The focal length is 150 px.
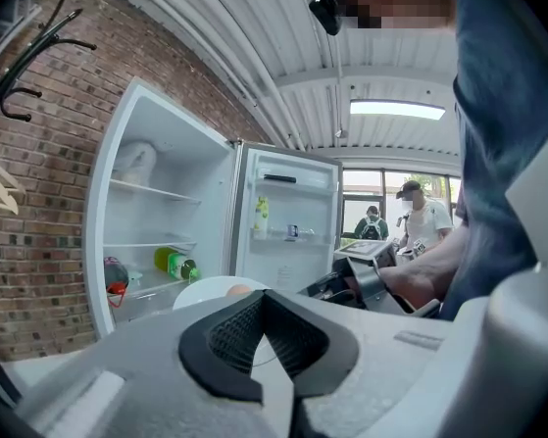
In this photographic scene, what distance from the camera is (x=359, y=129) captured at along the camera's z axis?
2181mm

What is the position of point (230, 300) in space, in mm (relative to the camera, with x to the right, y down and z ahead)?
(-29, 55, 90)

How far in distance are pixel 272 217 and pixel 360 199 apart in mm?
3104

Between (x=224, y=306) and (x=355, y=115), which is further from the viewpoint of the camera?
(x=355, y=115)

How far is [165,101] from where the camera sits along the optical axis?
30.0 centimetres

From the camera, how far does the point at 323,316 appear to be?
6.9 centimetres

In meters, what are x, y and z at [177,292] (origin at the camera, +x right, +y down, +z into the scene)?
(-0.408, 0.316, 0.524)

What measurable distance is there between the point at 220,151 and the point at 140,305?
686 millimetres

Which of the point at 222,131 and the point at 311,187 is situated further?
the point at 222,131

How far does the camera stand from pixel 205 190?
0.65 metres

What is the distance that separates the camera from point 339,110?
1805 mm

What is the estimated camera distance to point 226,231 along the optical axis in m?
0.58

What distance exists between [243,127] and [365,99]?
1.39m

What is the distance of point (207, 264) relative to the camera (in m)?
0.61

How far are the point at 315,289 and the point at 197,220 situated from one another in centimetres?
63.9

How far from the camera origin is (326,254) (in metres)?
0.64

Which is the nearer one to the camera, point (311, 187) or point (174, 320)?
point (174, 320)

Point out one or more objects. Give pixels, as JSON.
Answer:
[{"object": "plate", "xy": [202, 290]}]
